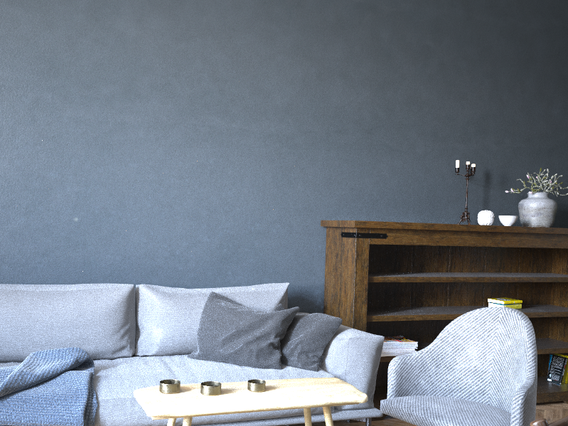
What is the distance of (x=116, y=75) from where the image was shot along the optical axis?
3561 mm

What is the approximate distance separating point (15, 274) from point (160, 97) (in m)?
1.28

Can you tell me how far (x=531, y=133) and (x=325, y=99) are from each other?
5.39 feet

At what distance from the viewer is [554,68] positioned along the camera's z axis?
471cm

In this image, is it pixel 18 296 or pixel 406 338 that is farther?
pixel 406 338

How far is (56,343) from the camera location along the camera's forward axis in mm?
3040

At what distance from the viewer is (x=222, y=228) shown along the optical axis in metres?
3.78

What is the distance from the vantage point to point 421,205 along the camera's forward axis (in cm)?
429

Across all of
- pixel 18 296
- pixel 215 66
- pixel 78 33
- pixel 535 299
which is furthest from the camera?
pixel 535 299

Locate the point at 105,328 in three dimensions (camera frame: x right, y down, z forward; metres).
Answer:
(-0.91, 0.59, 3.15)

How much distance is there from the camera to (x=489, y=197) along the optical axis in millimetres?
4491

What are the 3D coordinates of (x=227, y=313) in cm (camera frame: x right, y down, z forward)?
(-29, 51, 321)

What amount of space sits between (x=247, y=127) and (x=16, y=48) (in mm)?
1340

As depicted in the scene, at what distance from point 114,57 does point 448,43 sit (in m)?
2.25

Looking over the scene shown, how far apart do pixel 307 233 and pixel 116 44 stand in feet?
5.20

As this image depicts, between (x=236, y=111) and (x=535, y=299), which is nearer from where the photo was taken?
(x=236, y=111)

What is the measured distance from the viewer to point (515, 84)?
4.58 m

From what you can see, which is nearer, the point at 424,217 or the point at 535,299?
the point at 424,217

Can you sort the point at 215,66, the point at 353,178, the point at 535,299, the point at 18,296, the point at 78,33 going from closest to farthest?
1. the point at 18,296
2. the point at 78,33
3. the point at 215,66
4. the point at 353,178
5. the point at 535,299

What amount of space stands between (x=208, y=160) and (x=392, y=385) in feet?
5.73

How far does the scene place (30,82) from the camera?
3.39 m

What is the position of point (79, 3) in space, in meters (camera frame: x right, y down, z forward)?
(-1.12, -1.15, 3.49)

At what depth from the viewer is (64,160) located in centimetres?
345
